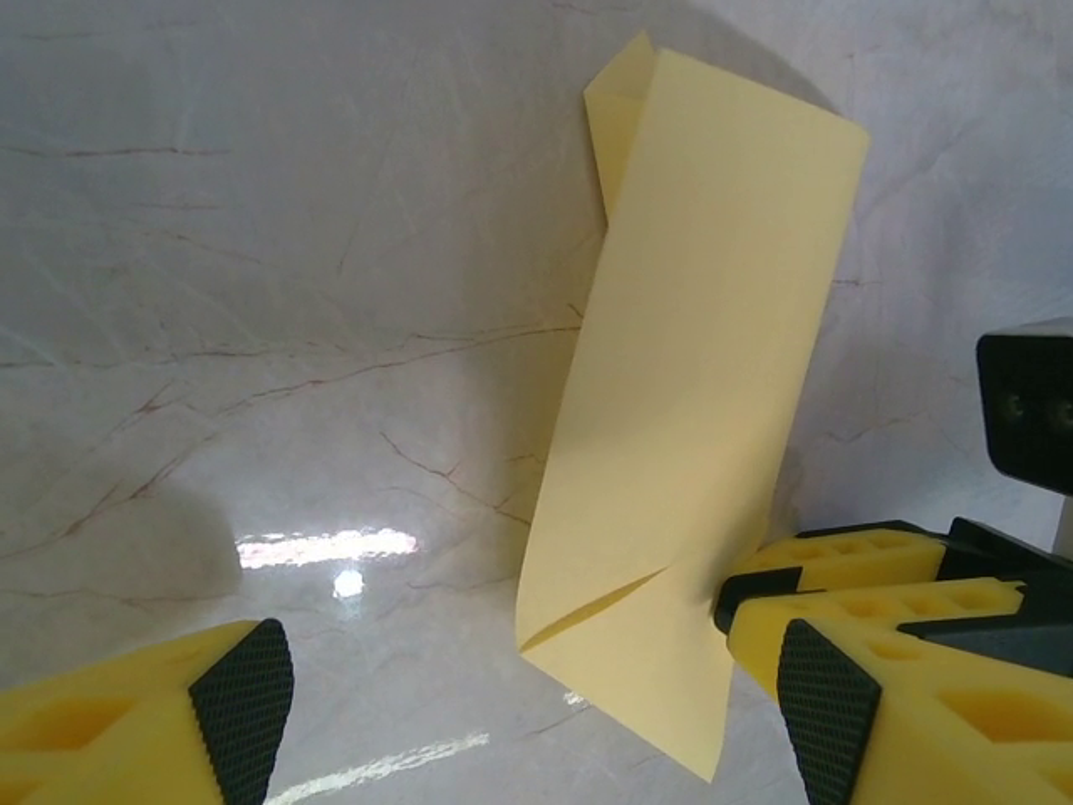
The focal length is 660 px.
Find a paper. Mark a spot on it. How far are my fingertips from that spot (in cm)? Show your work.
Where the fingertips would meet: at (532, 653), depth: about 9.3 cm
Paper: at (728, 176), depth: about 13.6 cm
Ahead = object depth - fingertip depth = 13.6 - 9.3 = 4.3 cm
Right of the fingertips: about 4.1 cm
Down from the fingertips: about -8.2 cm
Straight-line distance = sqrt(ahead^2 + right^2 + down^2) = sqrt(4.3^2 + 4.1^2 + (-8.2)^2) = 10.1 cm
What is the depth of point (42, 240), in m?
0.075
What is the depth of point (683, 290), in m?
0.138
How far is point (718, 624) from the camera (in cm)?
18.0
